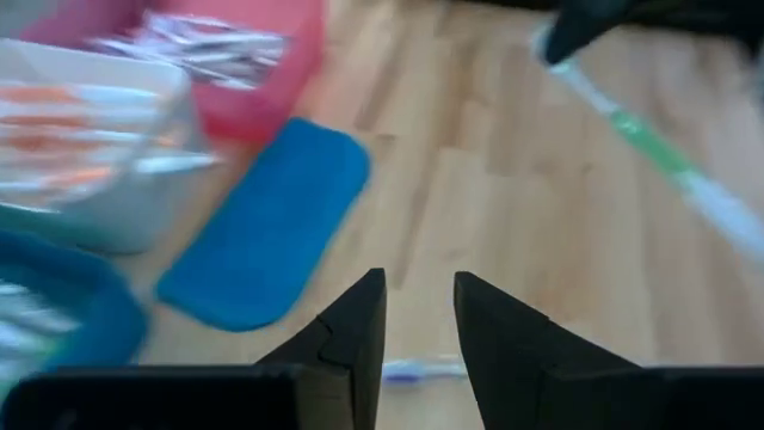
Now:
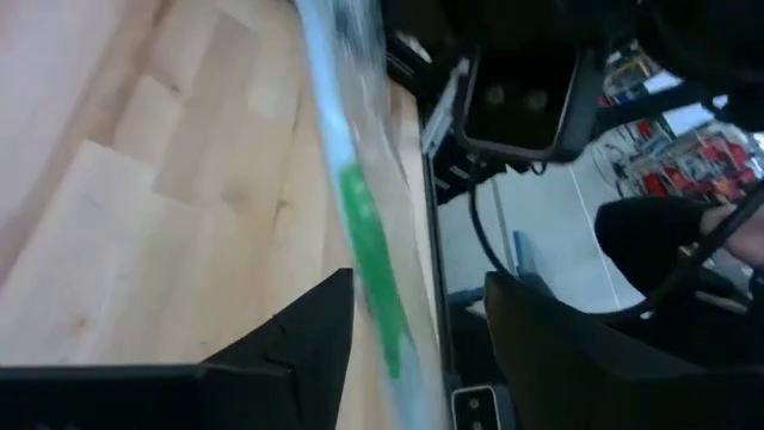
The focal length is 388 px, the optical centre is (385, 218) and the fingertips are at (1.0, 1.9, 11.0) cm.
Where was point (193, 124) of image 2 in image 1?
[505, 123]
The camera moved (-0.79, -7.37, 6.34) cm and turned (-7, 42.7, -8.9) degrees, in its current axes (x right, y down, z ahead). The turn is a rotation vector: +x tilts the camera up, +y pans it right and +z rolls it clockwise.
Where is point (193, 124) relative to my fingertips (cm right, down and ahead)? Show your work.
Same point in image 1: (505, 123)
Lens distortion: small
With the camera's turn undone = (505, 123) rotated by (7, -42.7, 8.9) degrees = (219, 61)
Shift in y = 61 - 124 = -63 px
Pixels from centre = 61 - 218 = -157 px
Depth = (focal length * move down - pixels from centre * move ahead) / shift = (388 * (-7.37) - (-157) * 6.34) / (-63) = (-2859.56 - (-995.38)) / (-63) = -1864.18 / (-63) = 29.6 cm
Right of the camera = (x - centre x) * depth / focal length = (193 - 385) * 29.6 / 388 = -14.6 cm
Down from the camera = (y - centre y) * depth / focal length = (124 - 218) * 29.6 / 388 = -7.2 cm
From the fingertips = (right, down, depth) - fingertips = (-14.6, -7.2, 29.6) - (1.0, 1.9, 11.0) = (-15.6, -9.1, 18.6) cm
Between the fingers? no
